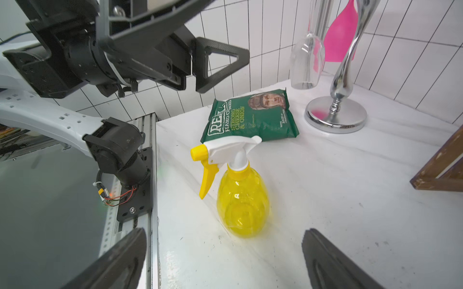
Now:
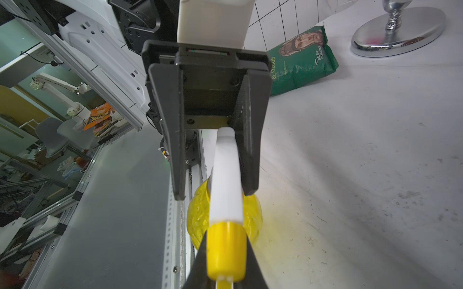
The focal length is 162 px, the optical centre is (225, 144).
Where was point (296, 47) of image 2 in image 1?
[263, 103]
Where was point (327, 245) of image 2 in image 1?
out of view
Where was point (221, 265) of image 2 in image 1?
moved
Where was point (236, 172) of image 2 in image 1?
moved
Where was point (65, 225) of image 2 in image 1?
out of view
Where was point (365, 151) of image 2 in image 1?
[321, 224]
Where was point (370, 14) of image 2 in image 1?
[316, 90]
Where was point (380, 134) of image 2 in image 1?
[331, 207]
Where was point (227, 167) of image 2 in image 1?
moved
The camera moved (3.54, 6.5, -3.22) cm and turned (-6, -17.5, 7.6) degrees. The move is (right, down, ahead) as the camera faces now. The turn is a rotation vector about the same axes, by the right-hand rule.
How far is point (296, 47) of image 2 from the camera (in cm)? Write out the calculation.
In image 1: (263, 103)
Lens distortion: small, but non-square pixels can throw off triangulation
Depth ≈ 43.3 cm
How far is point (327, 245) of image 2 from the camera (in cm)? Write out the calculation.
In image 1: out of view, so can't triangulate
Depth ≈ 21.0 cm
